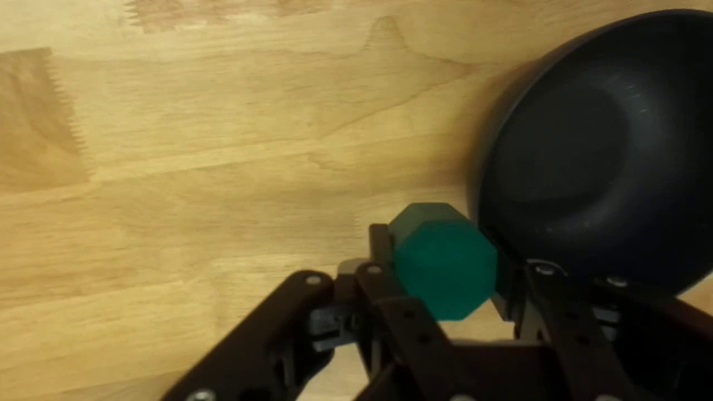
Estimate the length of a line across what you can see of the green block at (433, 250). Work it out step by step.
Real size ≈ 5.2 cm
Edges: (398, 215), (484, 301)
Size in pixels = √((484 − 398)² + (301 − 215)²) = 122 px
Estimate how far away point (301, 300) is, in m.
0.109
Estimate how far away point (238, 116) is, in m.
0.242
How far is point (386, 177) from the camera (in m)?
0.268
